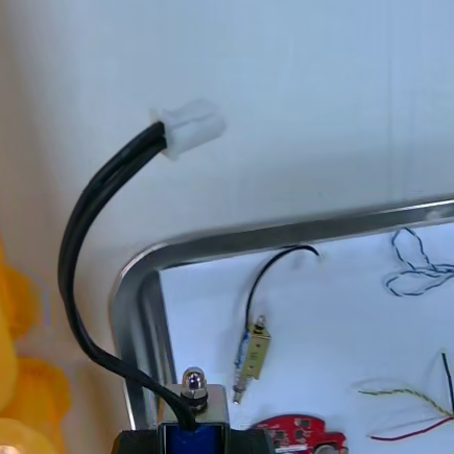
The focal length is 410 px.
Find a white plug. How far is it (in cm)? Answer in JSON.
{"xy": [190, 125], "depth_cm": 22.3}
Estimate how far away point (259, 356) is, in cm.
24.8
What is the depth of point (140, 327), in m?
0.229
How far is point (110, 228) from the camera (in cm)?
23.2
